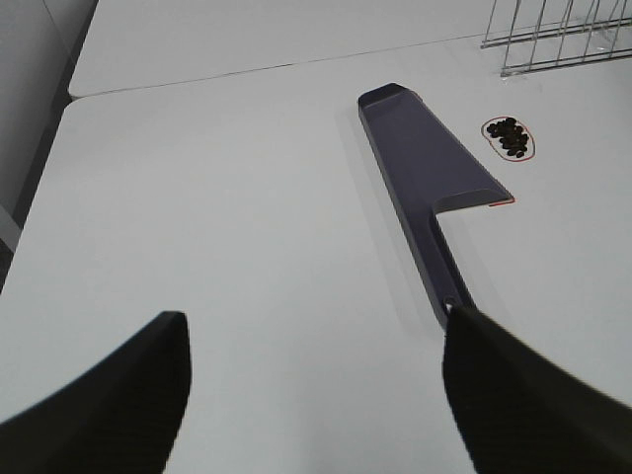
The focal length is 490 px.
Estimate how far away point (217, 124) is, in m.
0.582
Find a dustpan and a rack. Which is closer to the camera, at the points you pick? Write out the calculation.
Dustpan: at (425, 157), depth: about 51.7 cm
Rack: at (563, 39), depth: about 62.6 cm
Compare the depths: 51.7 < 62.6
Answer: dustpan
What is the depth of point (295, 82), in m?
0.626
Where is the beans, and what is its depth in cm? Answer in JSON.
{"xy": [509, 138], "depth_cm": 52.1}
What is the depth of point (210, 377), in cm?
37.4
